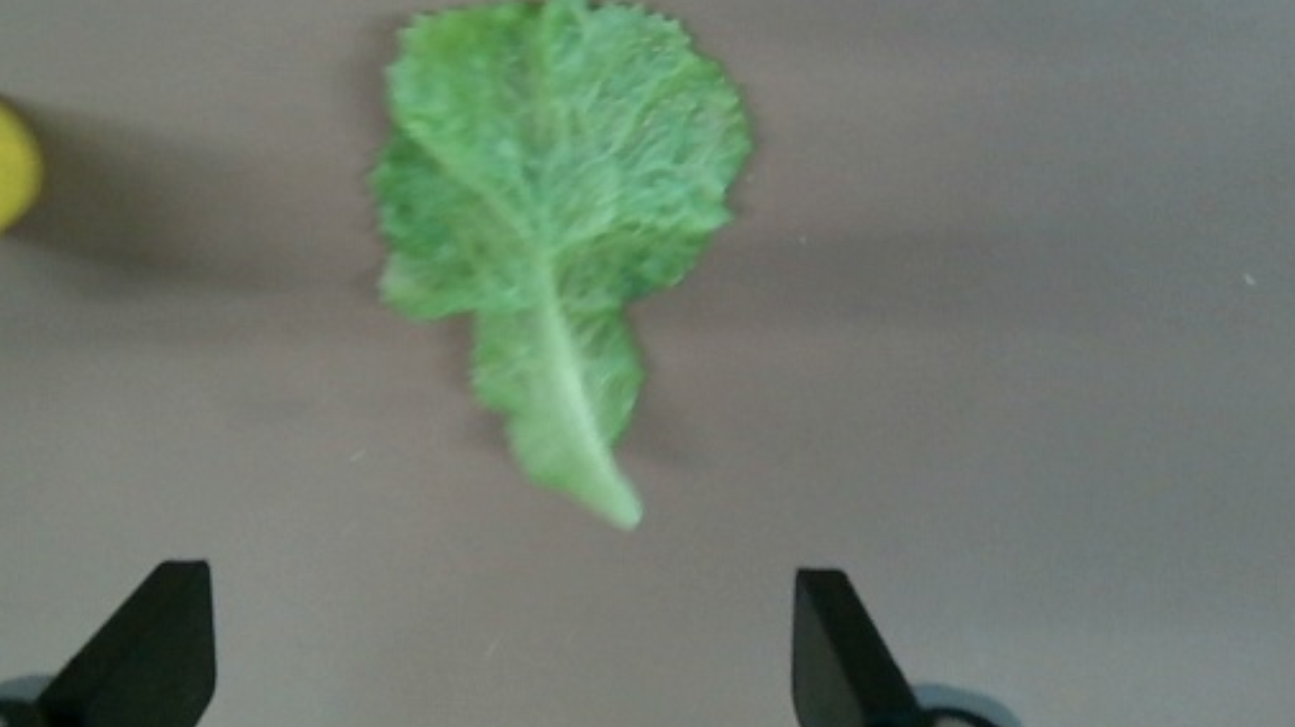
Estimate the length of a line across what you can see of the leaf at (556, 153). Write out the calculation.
Physical size ≈ 13.6 cm
Edges: (481, 399), (603, 0)
Size in the image = √((603 - 481)² + (399 - 0)²) = 417 px
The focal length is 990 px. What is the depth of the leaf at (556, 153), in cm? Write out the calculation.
Distance = focal length · physical size / size in the image = 990 · 13.6 / 417 = 32.3 cm
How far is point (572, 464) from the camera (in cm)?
32.4
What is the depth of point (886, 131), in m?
0.319
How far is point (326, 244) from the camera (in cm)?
32.6
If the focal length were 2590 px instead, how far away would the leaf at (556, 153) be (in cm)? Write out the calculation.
Distance = focal length · physical size / size in the image = 2590 · 13.6 / 417 = 84.5 cm
